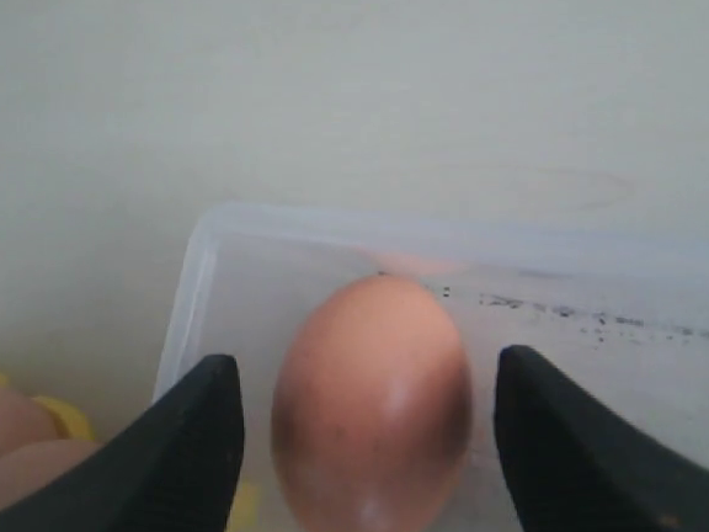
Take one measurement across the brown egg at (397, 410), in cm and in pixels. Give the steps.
True size ≈ 4.3 cm
Opposite edges: (272, 410), (470, 410)
Size in pixels = 470 − 272 = 198 px
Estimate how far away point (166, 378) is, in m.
0.22
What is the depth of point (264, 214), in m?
0.21
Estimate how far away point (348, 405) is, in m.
0.12
